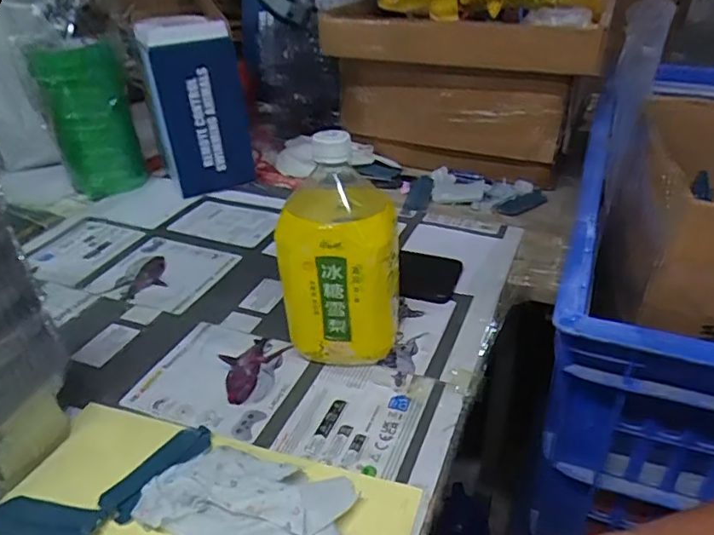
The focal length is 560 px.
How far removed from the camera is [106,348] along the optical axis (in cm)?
54.2

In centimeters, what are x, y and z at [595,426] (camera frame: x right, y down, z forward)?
(19.9, 13.2, 46.2)

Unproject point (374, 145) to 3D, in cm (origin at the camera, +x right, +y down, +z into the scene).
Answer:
(2.8, -19.4, 89.4)

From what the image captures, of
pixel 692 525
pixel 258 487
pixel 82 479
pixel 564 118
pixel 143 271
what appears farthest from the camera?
pixel 564 118

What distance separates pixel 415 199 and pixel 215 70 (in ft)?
1.026

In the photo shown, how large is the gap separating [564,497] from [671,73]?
696 millimetres

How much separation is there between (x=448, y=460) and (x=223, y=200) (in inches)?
20.28

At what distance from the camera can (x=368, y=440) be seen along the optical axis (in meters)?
0.439

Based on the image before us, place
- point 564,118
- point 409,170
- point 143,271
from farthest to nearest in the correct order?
point 409,170 > point 564,118 > point 143,271

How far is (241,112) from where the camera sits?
30.60 inches

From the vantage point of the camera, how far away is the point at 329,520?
369mm

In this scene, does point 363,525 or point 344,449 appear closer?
point 363,525

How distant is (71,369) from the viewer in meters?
0.518

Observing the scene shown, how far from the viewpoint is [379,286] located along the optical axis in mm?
465

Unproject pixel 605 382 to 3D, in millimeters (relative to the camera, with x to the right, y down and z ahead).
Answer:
(188, 88, 420)

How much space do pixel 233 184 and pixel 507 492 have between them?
841mm

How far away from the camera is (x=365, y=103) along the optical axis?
0.857 metres

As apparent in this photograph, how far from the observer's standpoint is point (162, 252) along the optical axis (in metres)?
0.686

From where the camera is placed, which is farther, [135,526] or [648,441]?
[648,441]

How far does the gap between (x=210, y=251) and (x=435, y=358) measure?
315 mm

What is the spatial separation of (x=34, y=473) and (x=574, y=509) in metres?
0.469

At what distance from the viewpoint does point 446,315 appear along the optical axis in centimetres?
56.2

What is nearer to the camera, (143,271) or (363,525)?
(363,525)
